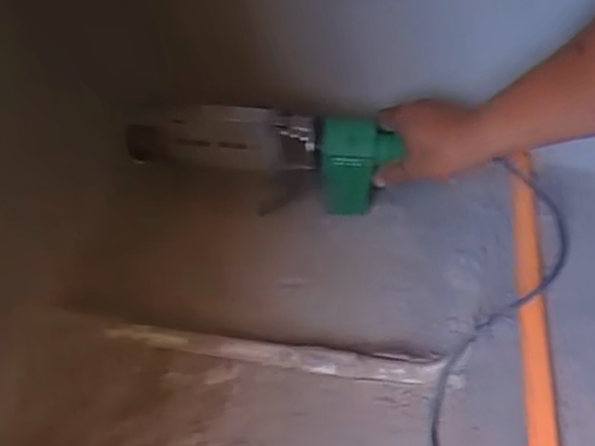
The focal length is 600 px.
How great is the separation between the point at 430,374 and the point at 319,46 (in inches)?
12.87

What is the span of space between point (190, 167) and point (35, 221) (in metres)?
0.165

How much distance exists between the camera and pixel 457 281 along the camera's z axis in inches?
24.63

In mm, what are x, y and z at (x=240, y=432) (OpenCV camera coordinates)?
(-52, 194, 559)

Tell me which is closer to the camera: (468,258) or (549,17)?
(549,17)

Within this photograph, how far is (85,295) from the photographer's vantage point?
61.5 centimetres

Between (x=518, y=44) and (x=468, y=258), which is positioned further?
(x=468, y=258)

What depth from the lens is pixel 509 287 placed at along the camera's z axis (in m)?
0.624

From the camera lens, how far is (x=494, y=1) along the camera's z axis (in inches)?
19.88

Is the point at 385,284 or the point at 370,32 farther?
the point at 385,284

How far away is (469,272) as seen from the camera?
626 mm

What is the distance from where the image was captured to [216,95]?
2.611 feet

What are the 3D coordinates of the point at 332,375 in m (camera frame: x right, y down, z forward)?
(0.033, 0.146, 0.576)

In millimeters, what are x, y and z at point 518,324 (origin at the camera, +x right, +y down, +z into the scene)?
(226, 103, 605)

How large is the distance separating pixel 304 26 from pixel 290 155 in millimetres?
142

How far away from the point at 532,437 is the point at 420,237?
0.237 m

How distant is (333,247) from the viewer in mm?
681

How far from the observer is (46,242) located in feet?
2.035

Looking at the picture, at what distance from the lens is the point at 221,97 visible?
0.792m

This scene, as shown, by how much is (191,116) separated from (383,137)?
194 millimetres

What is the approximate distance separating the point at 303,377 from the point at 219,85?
388 millimetres
